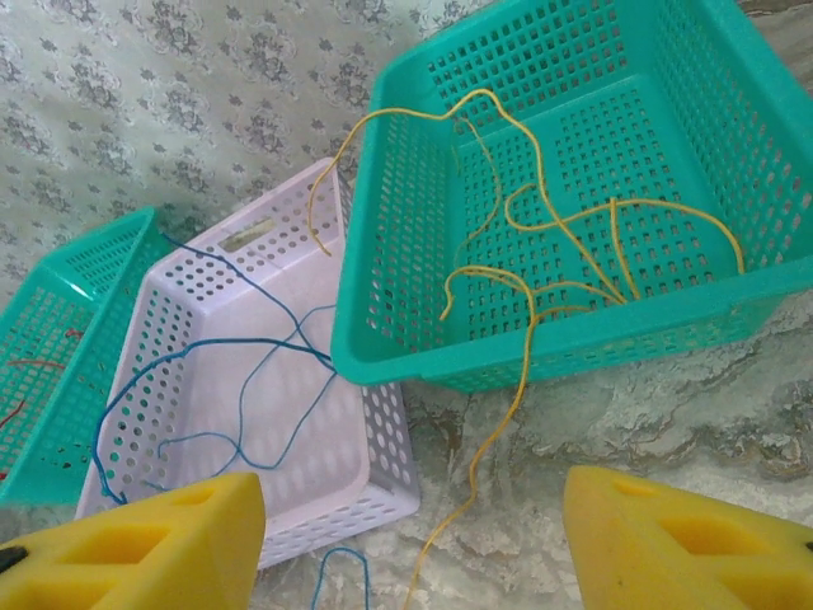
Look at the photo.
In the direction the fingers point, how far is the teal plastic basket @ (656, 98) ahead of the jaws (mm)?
382 millimeters
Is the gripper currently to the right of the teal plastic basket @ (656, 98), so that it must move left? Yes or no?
no
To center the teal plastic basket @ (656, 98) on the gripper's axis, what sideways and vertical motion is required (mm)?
right by 211 millimeters; up by 53 millimeters
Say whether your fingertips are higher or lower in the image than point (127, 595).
higher
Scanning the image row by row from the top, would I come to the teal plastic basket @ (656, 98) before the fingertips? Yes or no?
yes
